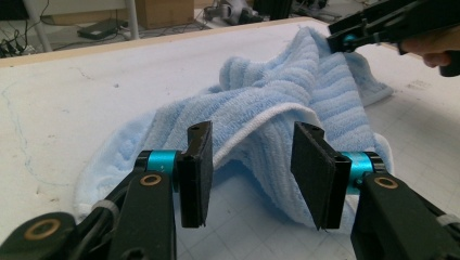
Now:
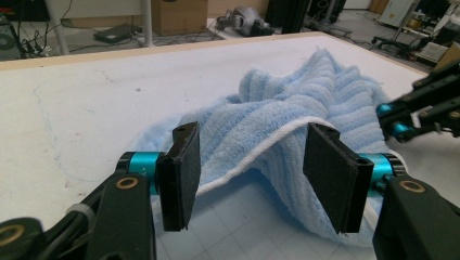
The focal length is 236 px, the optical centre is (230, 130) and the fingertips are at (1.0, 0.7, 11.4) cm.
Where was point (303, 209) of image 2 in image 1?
[286, 199]
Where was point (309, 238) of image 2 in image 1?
[296, 230]
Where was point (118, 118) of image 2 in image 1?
[94, 117]
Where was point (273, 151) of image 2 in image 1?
[253, 141]
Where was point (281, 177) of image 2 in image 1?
[263, 167]
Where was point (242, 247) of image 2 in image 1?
[226, 244]
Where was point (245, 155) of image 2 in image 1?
[219, 148]
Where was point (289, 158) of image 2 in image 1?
[268, 148]
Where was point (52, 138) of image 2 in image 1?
[22, 141]
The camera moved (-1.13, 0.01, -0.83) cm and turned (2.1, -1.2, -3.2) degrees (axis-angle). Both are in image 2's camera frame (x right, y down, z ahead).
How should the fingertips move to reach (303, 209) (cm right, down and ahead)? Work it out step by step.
Match in image 1: (286, 199)
Lens distortion: small, but the parallax is too slight for a reliable depth
Depth by eye ≈ 15.4 cm
Right of the camera = (x - centre x) * depth / focal length = (303 - 230) * 15.4 / 236 = 4.8 cm
Down from the camera = (y - centre y) * depth / focal length = (209 - 130) * 15.4 / 236 = 5.2 cm
Offset = (right, down, depth) - fingertips = (4.8, 5.2, 15.4) - (1.0, 0.7, 11.4) = (3.8, 4.5, 4.0) cm
If I closed now, would that point be between the fingertips? no
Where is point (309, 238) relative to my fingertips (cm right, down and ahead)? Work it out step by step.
Match in image 1: (296, 230)
Lens distortion: small
Without the rotation = (296, 230) rotated by (-2.1, 1.2, 3.2) degrees = (296, 245)
Parallax in x = 296 - 309 = -13 px
Pixels from centre = 296 - 230 = 66 px
Depth = (focal length * move right - pixels from centre * move ahead) / parallax = (236 * (-1.13) - 66 * (-0.83)) / (-13) = (-266.68 - (-54.78)) / (-13) = -211.9 / (-13) = 16.3 cm
Right of the camera = (x - centre x) * depth / focal length = (309 - 230) * 16.3 / 236 = 5.5 cm
Down from the camera = (y - centre y) * depth / focal length = (238 - 130) * 16.3 / 236 = 7.5 cm
Offset = (right, down, depth) - fingertips = (5.5, 7.5, 16.3) - (1.0, 0.7, 11.4) = (4.5, 6.8, 4.9) cm
If I closed now, would that point be between the fingertips? no
